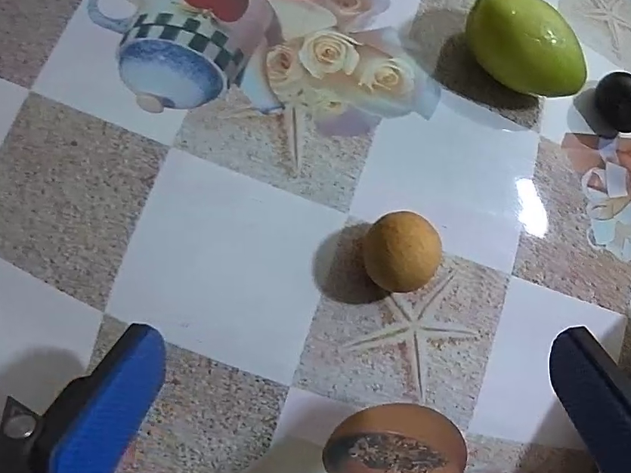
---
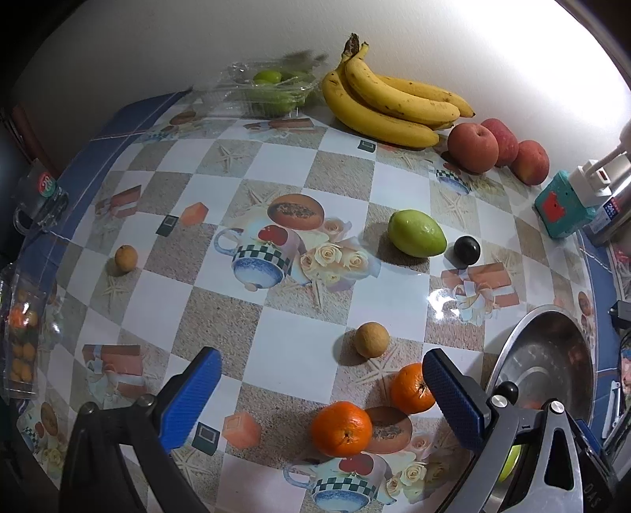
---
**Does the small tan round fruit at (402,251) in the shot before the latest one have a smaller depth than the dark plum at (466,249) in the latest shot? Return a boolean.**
true

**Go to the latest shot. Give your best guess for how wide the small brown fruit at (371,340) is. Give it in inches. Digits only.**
1.0

